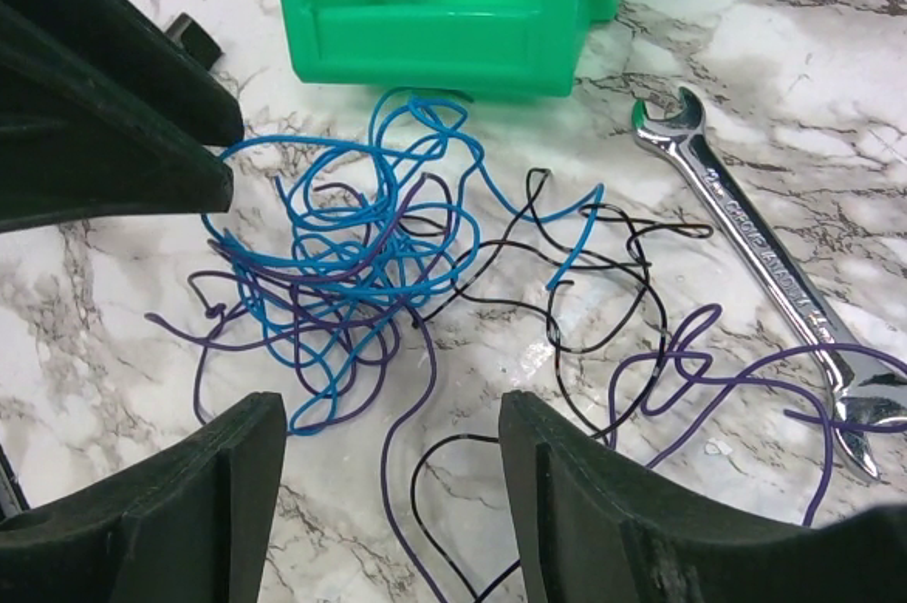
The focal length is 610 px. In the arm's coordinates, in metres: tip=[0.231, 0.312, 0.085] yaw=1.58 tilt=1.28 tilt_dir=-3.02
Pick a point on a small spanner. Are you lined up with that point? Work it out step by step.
Small spanner: pixel (867, 390)
Where the gripper would land if it went straight down: (468, 457)
Offset right in the picture ~ 0.120 m
Offset up in the picture ~ 0.010 m
Picture right, in the arm's axes = (cos(yaw), sin(yaw)) = (cos(1.58), sin(1.58)) = (-0.009, 1.000)
Picture up, in the arm's axes = (-sin(yaw), cos(yaw)) = (-1.000, -0.009)
Move = offset right * picture right + offset up * picture up = 0.120 * (-0.009, 1.000) + 0.010 * (-1.000, -0.009) = (-0.011, 0.120) m
New position = tip + move = (0.231, 0.312) + (-0.011, 0.120) = (0.220, 0.432) m
Distance to move = sqrt((-0.011)**2 + 0.120**2) = 0.121 m
Lined up (within 0.02 m)? 0.121 >= 0.02, so no
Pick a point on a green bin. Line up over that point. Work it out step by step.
Green bin: pixel (496, 23)
Where the gripper would land if it went straight down: (468, 457)
Offset right in the picture ~ 0.029 m
Offset up in the picture ~ 0.139 m
Picture right, in the arm's axes = (cos(yaw), sin(yaw)) = (cos(1.58), sin(1.58)) = (-0.009, 1.000)
Picture up, in the arm's axes = (-sin(yaw), cos(yaw)) = (-1.000, -0.009)
Move = offset right * picture right + offset up * picture up = 0.029 * (-0.009, 1.000) + 0.139 * (-1.000, -0.009) = (-0.139, 0.028) m
New position = tip + move = (0.231, 0.312) + (-0.139, 0.028) = (0.092, 0.340) m
Distance to move = sqrt((-0.139)**2 + 0.028**2) = 0.142 m
Lined up before moving (within 0.02 m)? 0.142 >= 0.02, so no
